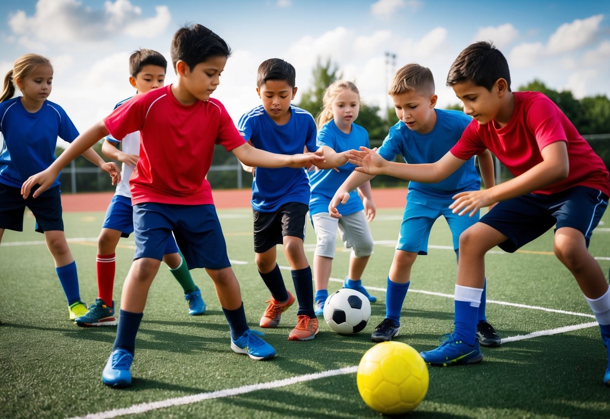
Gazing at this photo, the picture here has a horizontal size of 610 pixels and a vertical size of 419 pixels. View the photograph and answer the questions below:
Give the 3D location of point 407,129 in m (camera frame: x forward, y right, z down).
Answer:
(4.23, 0.78, -0.61)

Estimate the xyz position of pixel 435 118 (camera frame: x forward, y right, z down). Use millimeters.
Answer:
(4176, 989, -690)

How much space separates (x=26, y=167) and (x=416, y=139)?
3225 mm

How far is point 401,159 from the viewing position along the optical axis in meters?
32.5

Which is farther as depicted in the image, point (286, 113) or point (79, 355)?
point (286, 113)

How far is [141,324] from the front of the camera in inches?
179

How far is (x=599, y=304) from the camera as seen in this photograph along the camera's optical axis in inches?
120

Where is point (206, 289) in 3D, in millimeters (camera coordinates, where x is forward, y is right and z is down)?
(6230, -1107, 900)

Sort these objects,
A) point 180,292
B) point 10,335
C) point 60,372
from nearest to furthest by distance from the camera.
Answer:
point 60,372, point 10,335, point 180,292

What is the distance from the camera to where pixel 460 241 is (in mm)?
3408

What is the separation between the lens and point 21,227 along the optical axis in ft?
16.0

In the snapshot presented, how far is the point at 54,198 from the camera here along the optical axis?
471cm

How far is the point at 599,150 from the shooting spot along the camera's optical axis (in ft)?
90.9

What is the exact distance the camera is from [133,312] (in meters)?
3.19

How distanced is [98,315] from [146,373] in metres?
1.57

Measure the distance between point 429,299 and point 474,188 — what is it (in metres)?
1.48

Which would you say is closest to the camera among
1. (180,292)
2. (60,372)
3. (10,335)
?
(60,372)

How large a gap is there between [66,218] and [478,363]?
17.8 metres

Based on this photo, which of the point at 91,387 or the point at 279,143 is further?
the point at 279,143

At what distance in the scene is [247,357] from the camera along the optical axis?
357 centimetres

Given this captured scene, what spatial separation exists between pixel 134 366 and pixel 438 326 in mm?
2273

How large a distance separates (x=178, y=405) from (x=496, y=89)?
2419 millimetres

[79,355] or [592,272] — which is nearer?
[592,272]
